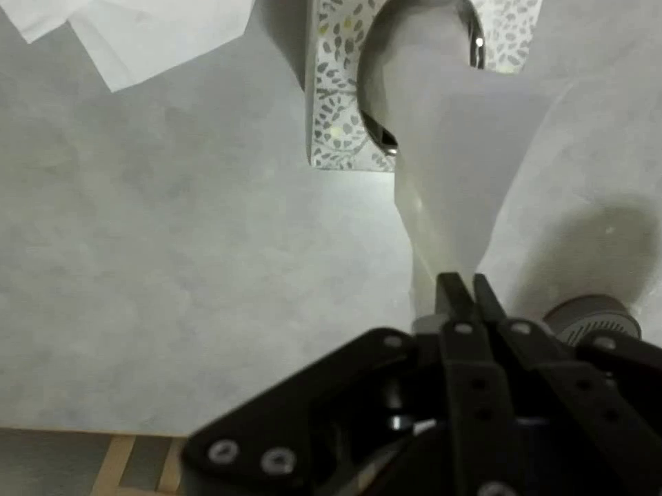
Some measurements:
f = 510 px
Input: Looking at this photo, what's the depth of pixel [391, 323] (cm)?
Output: 54 cm
Input: Looking at this photo, what's the depth of pixel [472, 202] (cm)?
Output: 16 cm
Input: Looking at this photo, what's the depth of pixel [230, 346] (cm)?
Output: 55 cm
